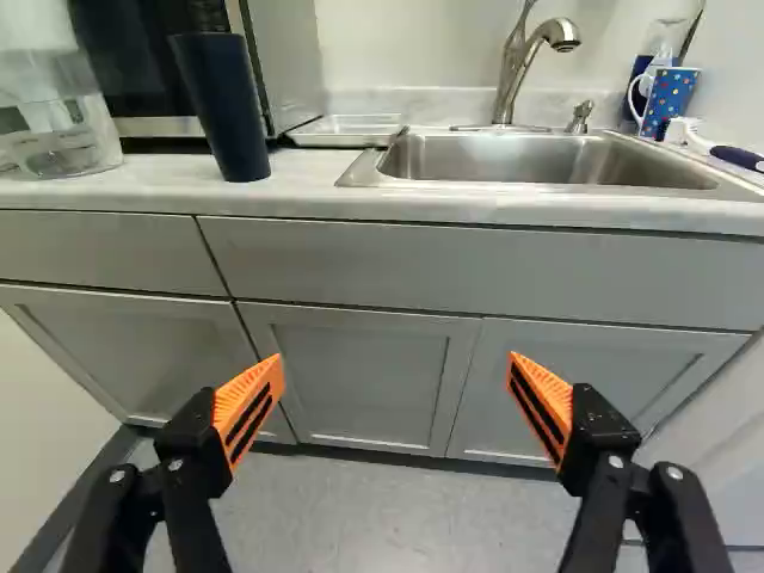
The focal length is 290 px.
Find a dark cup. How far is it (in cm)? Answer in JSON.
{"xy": [213, 59], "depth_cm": 32.7}
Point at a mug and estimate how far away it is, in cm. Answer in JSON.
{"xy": [672, 88], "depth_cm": 61.1}
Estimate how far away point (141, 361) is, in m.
0.65
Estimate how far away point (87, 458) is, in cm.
84.5
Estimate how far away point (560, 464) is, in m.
0.12
